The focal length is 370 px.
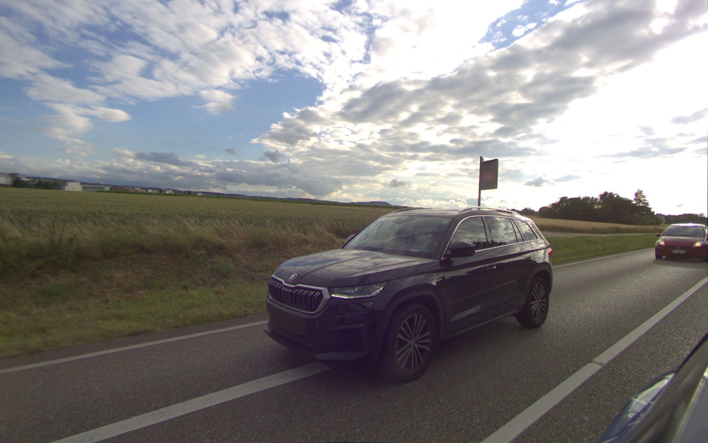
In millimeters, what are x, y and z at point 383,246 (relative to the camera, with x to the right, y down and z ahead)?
(425, 342, 4511)

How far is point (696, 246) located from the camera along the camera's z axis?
14.4m

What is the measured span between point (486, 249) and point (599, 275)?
7948mm

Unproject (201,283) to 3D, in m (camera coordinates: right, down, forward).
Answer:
(-3.48, 1.51, 8.64)

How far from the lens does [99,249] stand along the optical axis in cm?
830

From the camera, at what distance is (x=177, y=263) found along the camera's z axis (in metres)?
9.01

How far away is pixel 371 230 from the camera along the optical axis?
5.13 m

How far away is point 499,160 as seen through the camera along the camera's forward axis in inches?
494

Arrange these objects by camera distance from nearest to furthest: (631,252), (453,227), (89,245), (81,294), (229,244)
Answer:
(453,227), (81,294), (89,245), (229,244), (631,252)

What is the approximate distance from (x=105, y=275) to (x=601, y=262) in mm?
15465

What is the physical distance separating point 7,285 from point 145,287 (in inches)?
88.9

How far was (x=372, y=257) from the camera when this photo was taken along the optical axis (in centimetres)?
386

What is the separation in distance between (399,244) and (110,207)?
1545 centimetres

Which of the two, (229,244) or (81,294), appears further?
(229,244)

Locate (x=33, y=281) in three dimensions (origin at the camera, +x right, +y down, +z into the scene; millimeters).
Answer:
(-6149, 1201, 7116)

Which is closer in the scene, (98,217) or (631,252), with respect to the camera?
(98,217)

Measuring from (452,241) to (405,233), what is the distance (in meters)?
1.45

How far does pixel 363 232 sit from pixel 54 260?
6807mm

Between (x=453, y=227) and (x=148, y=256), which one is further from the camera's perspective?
(x=148, y=256)

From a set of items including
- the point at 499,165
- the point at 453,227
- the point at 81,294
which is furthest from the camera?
the point at 499,165

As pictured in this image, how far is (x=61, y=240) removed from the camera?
7.74 m

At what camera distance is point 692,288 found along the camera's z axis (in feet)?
27.3

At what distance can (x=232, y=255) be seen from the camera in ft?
33.0
